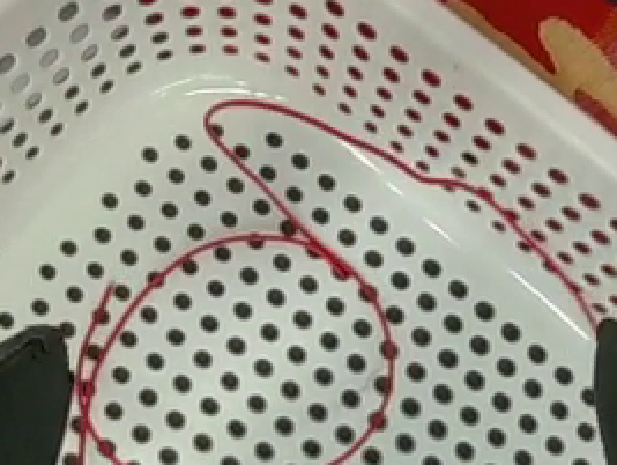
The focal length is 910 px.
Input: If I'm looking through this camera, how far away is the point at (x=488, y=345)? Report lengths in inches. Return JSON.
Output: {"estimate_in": 12.4}
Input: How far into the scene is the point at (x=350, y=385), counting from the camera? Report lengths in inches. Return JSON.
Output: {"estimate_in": 12.2}
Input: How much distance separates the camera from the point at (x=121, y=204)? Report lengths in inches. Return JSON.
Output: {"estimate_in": 12.4}
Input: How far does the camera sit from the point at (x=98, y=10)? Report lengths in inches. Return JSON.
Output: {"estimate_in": 10.5}
